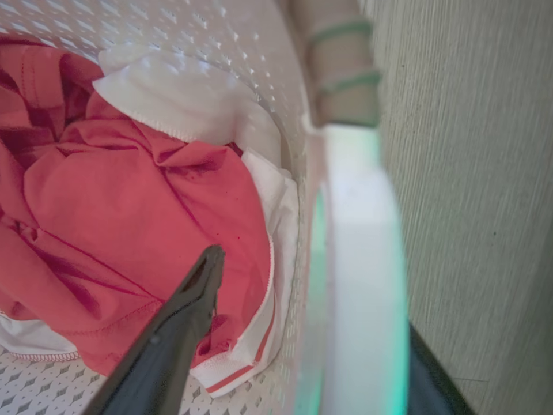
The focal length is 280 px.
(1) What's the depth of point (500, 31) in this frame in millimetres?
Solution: I'd say 189 millimeters.
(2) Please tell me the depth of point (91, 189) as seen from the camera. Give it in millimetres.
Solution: Roughly 170 millimeters from the viewpoint.
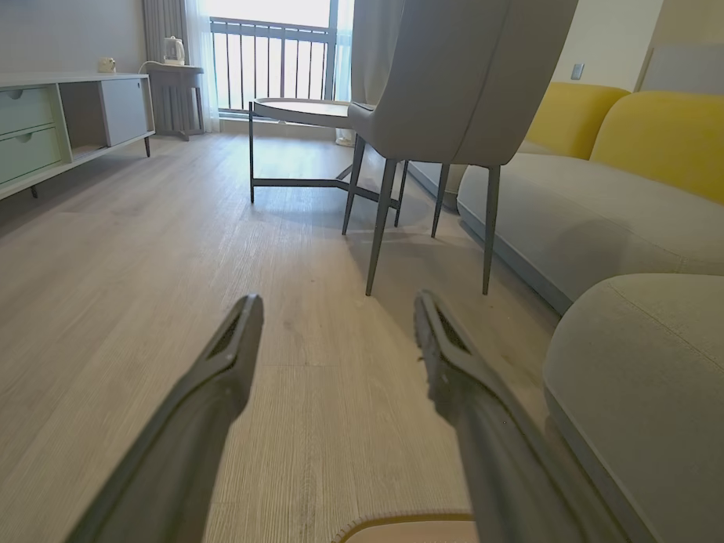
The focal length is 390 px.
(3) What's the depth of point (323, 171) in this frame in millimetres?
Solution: I'd say 2352 millimeters.
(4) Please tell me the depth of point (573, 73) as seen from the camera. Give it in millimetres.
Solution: Roughly 2383 millimeters from the viewpoint.
